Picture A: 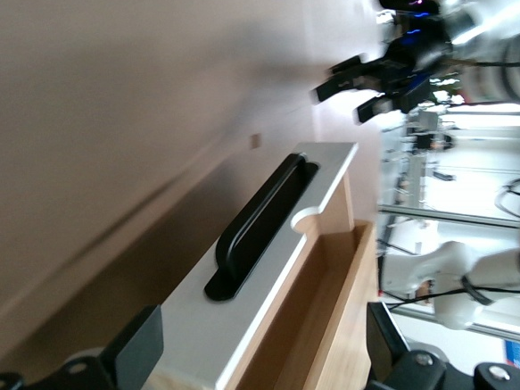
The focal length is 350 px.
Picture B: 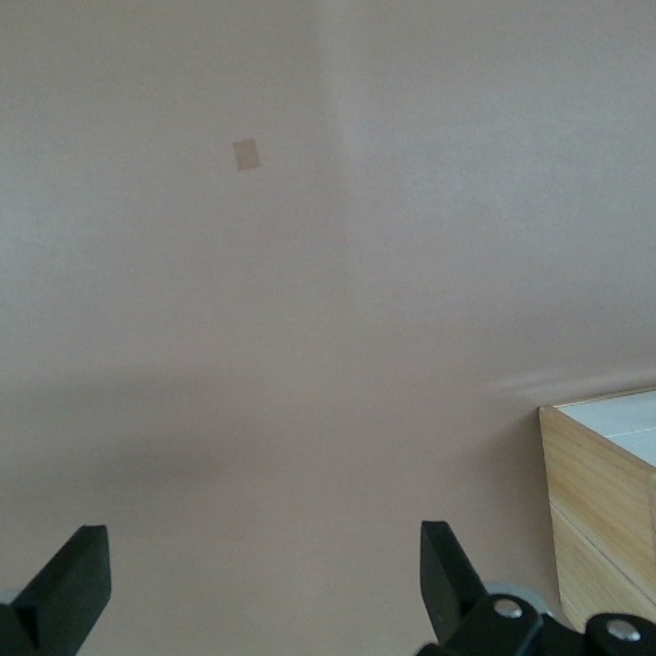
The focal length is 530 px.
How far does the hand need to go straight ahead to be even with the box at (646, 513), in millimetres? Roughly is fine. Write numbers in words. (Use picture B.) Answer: Two hundred thirty-eight millimetres
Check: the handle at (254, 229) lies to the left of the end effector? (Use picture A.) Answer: Yes
